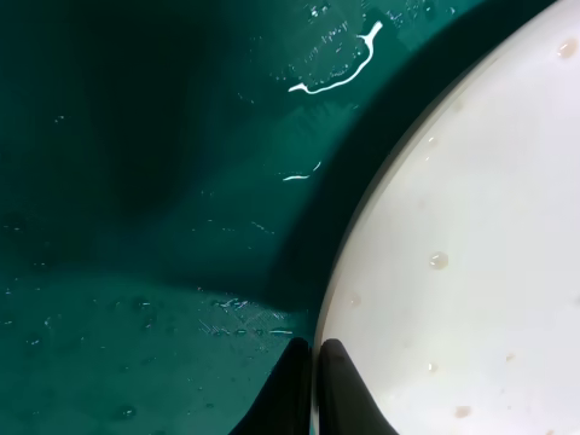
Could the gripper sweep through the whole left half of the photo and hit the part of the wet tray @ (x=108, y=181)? yes
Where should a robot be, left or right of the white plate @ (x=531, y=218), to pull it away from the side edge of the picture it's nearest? left
